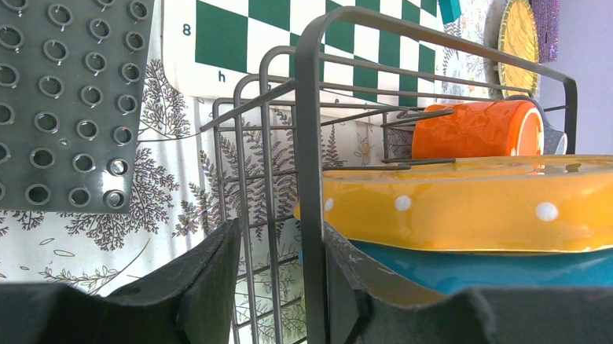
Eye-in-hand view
In the picture, is moving to the orange cup from the centre a move towards or away from the left edge? Format: JSON
Answer: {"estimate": "away from"}
To extend this photo's scene beyond the gripper, continuing away from the orange cup, should I add canvas on the left or right edge? Format: JSON
Answer: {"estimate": "left"}
Scanning sideways across the image, starting from which edge, right or left, would the yellow-orange plate near x=509, y=204 turn up sooner? Format: JSON
Answer: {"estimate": "right"}
